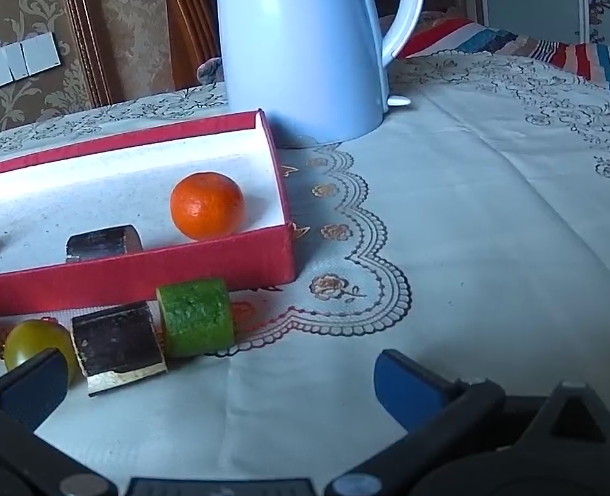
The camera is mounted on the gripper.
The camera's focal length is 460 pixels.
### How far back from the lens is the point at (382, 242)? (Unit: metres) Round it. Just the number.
0.25

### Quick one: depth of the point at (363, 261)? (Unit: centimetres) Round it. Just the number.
24

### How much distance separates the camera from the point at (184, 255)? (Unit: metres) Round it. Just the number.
0.21

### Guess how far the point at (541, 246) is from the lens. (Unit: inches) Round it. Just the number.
9

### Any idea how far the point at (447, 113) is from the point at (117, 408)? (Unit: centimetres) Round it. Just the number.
39

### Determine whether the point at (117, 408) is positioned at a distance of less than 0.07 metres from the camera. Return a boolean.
False

